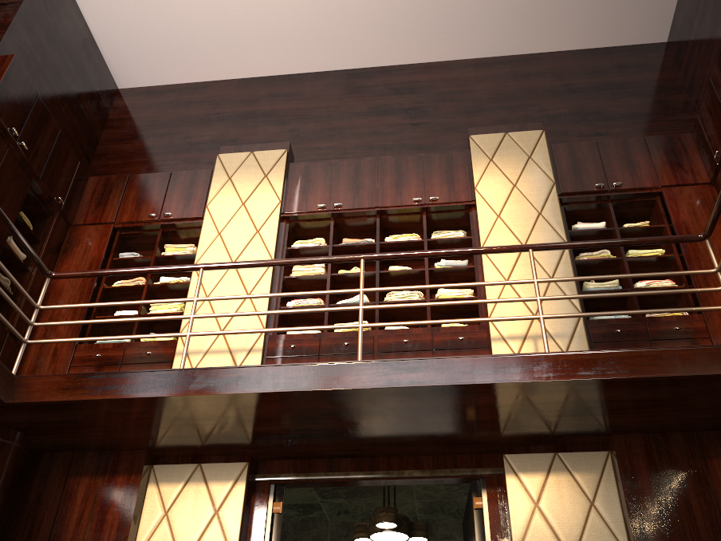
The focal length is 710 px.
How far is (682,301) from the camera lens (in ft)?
15.8

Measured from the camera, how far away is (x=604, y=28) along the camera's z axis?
6.58 meters

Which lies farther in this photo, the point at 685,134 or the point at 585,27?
the point at 585,27

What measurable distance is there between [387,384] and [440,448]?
81cm

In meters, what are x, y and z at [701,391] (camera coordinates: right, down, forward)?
(1.71, 0.61, 3.54)

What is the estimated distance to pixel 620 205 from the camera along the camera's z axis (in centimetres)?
530

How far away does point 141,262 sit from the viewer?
5565 mm

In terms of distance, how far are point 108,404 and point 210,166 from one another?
308 cm

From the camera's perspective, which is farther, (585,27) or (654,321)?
(585,27)

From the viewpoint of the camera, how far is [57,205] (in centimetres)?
551

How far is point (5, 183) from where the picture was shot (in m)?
4.92

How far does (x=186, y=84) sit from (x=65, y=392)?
4229mm

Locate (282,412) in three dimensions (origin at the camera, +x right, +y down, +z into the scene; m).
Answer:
(-0.42, 0.76, 3.83)

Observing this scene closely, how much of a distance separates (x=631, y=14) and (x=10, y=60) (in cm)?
525

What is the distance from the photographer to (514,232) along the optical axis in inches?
198

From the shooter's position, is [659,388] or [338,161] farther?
[338,161]

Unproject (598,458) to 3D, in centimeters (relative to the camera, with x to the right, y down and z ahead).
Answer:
(134, 106, 398)

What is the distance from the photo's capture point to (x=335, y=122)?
6.55 m

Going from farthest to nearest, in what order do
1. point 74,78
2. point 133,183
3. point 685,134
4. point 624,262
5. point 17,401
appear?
point 74,78, point 133,183, point 685,134, point 624,262, point 17,401

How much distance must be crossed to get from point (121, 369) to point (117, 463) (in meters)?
0.78

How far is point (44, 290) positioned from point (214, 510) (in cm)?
167

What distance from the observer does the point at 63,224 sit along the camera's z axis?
560 cm

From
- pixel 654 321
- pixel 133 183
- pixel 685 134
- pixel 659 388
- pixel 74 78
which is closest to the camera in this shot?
pixel 659 388
